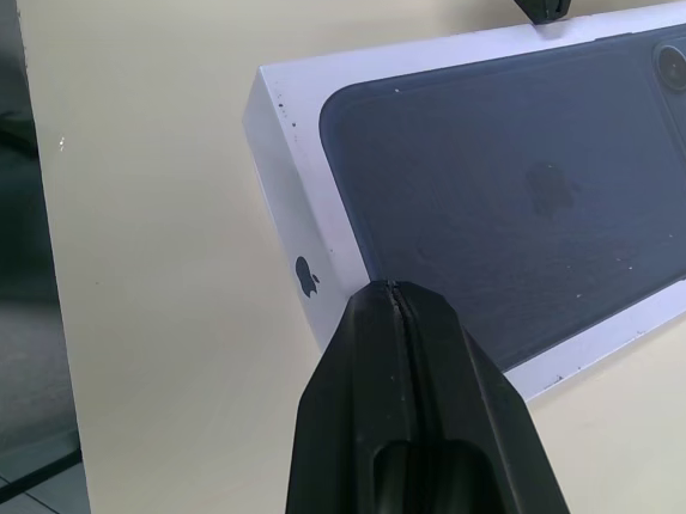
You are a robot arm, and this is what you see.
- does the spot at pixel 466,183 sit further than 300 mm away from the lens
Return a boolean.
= False
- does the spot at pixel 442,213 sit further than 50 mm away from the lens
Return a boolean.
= True
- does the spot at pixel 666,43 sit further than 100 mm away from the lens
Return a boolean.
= True
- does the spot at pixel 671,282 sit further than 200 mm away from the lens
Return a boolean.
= False
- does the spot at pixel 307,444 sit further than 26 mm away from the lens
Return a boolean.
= True
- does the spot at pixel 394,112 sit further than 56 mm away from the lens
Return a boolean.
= True
